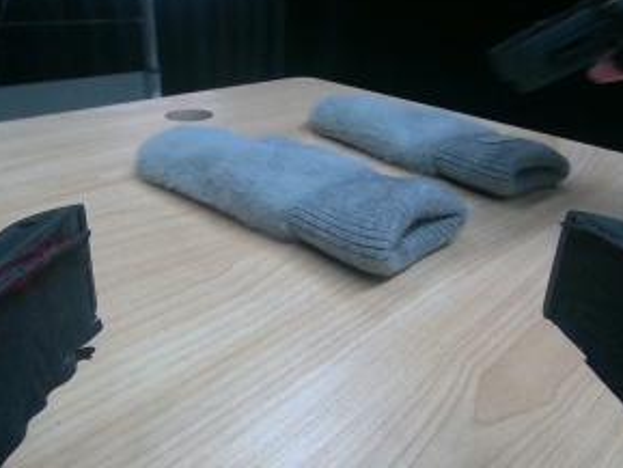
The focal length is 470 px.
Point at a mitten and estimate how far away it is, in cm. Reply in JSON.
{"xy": [419, 139], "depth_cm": 36.0}
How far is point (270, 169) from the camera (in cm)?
28.7
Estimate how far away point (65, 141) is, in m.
0.411
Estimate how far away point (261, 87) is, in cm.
62.5
